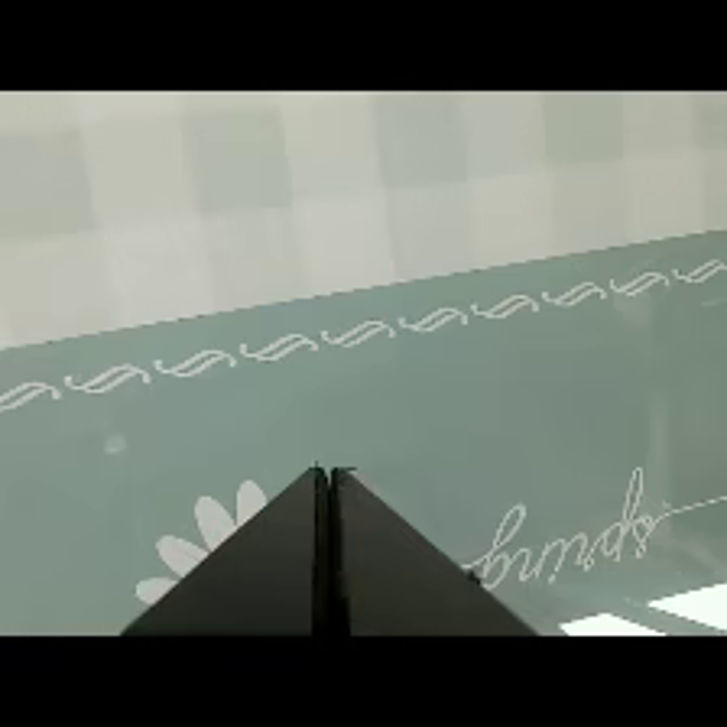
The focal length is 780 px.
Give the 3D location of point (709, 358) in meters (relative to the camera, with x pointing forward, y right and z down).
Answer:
(0.385, 0.183, -0.009)

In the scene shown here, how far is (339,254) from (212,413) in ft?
0.28

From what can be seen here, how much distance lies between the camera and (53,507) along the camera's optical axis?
0.31 m

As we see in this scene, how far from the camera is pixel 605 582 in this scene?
38.1cm

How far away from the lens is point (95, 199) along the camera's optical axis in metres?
0.30

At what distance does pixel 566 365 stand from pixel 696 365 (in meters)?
0.07

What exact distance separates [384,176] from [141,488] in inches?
6.46

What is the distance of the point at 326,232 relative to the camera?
326mm

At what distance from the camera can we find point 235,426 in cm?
32.3

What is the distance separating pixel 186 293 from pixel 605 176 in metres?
0.20

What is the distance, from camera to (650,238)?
36.9cm

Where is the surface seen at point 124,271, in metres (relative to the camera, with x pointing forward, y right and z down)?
(0.305, -0.083, -0.041)

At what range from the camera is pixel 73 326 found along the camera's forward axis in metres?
0.30

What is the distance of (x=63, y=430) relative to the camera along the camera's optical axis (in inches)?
12.00

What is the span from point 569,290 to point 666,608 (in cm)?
17.1

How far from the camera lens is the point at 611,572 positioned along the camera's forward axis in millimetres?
382

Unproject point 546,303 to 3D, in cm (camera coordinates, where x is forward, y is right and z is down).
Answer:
(35.7, 9.5, -3.3)

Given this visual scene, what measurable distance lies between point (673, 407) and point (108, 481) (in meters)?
0.27
